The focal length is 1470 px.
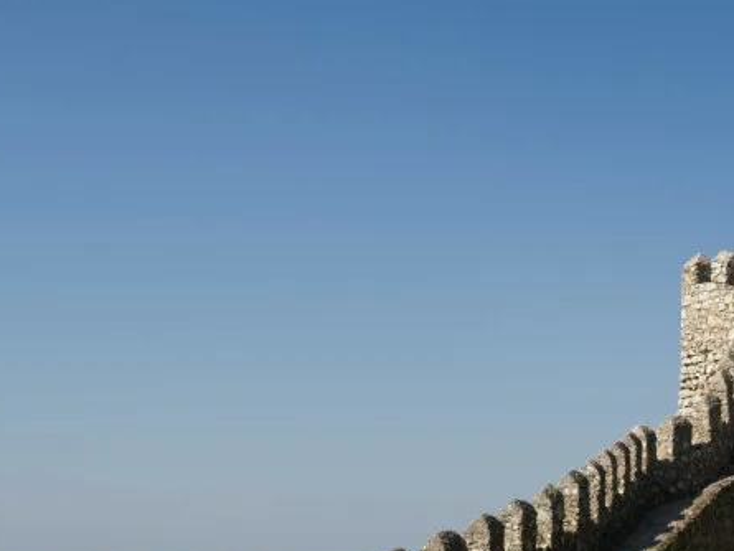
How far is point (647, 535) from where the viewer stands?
1687 cm

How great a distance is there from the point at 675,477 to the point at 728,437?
182 centimetres

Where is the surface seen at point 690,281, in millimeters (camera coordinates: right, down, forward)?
(5723, 103, 25698)

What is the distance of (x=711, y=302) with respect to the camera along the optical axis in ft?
82.6

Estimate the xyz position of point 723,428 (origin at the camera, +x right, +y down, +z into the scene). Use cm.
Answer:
(485, 208, 1971)

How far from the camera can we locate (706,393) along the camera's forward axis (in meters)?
19.8

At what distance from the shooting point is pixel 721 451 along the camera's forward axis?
64.2 ft

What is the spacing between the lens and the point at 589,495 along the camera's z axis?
639 inches

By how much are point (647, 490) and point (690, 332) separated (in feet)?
26.5

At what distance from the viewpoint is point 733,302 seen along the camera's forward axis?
2467 cm

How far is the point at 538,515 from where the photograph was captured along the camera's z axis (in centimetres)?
1525

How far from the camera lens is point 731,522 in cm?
1703

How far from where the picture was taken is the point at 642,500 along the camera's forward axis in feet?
58.0

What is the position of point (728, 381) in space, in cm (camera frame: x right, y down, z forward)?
(504, 149, 2022)
